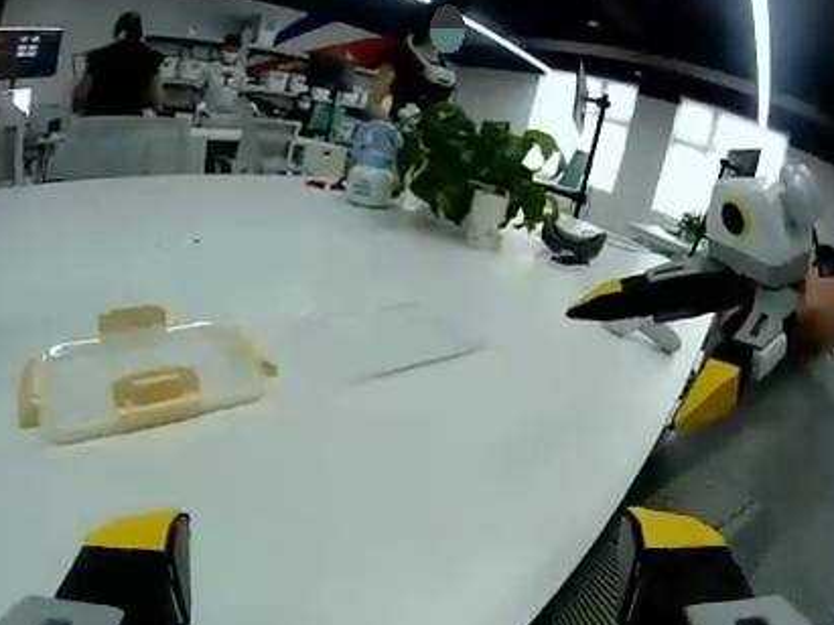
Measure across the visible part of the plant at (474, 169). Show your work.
True size ≈ 31.8 cm
Endpoints: (402, 147), (544, 191)
Size in the image = sqrt((544 - 402)^2 + (191 - 147)^2) = 149 px
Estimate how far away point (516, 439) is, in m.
0.322
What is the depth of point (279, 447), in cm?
25.5
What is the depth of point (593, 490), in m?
0.280
